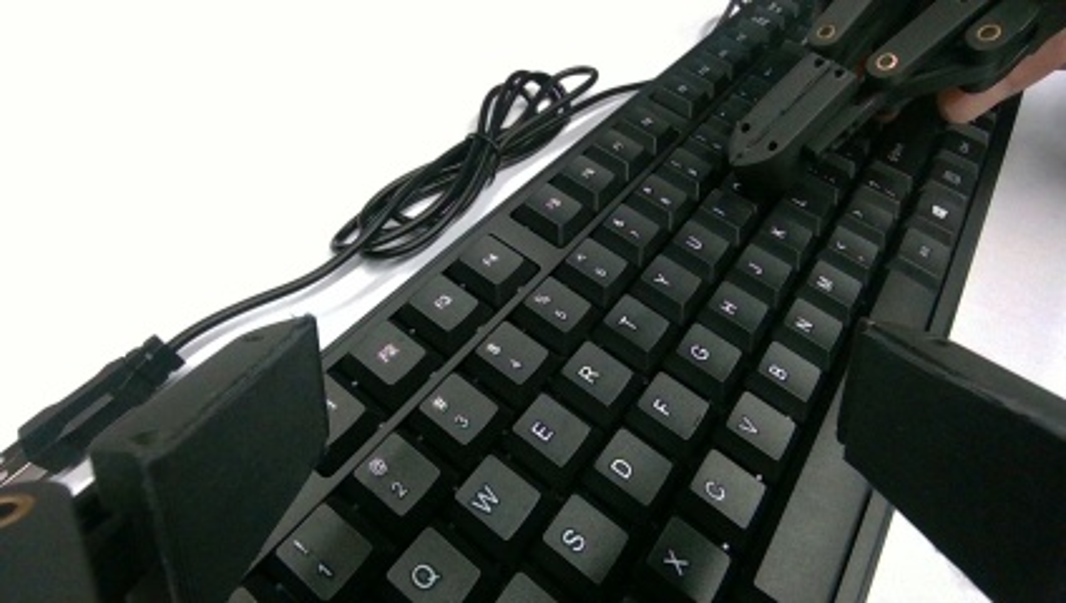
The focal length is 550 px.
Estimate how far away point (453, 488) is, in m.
0.116
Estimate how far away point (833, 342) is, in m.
0.147
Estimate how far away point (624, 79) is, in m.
0.248
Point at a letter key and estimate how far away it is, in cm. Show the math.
Location: (594, 375)
Opposite edges: (566, 361), (622, 404)
Size in the image = sqrt((622 - 566)^2 + (404 - 361)^2) = 71 px
True size: about 1.7 cm
Depth = focal length * true size / size in the image = 550 * 1.7 / 71 = 13.2 cm
